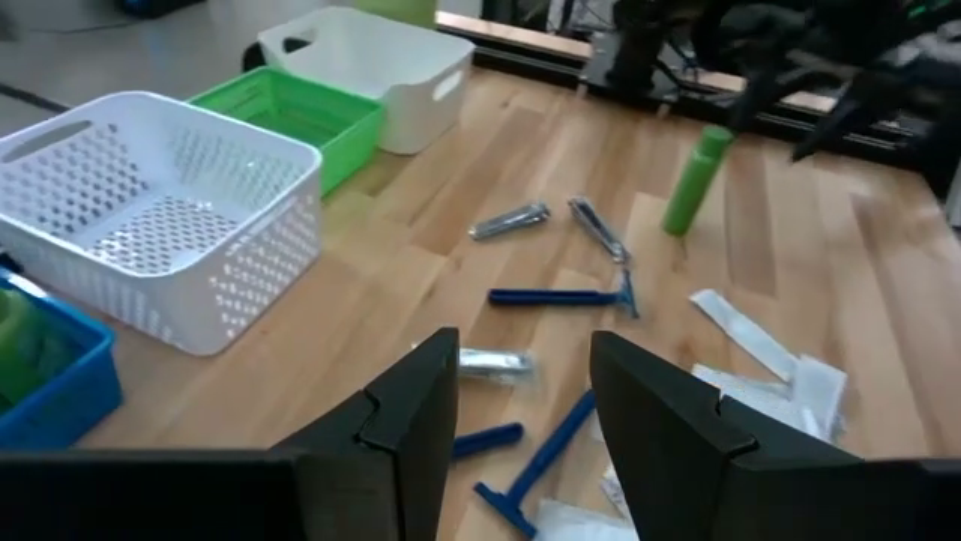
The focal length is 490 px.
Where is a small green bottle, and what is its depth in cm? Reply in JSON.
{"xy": [706, 158], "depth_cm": 40.1}
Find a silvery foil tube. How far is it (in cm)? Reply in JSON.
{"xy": [526, 217], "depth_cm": 43.3}
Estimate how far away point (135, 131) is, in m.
0.387
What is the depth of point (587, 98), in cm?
64.1
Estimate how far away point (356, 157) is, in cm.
45.7
